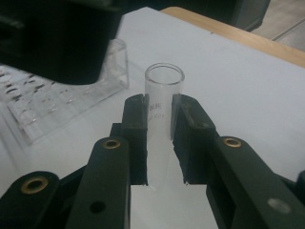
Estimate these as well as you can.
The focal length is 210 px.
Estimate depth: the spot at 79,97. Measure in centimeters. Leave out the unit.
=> 26.1
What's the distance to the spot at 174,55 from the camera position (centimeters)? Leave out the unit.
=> 37.3
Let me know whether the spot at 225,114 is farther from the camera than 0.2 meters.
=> yep
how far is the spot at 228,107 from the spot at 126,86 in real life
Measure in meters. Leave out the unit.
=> 0.145
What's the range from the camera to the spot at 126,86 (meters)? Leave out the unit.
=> 0.304
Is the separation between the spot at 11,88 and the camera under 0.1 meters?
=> nope
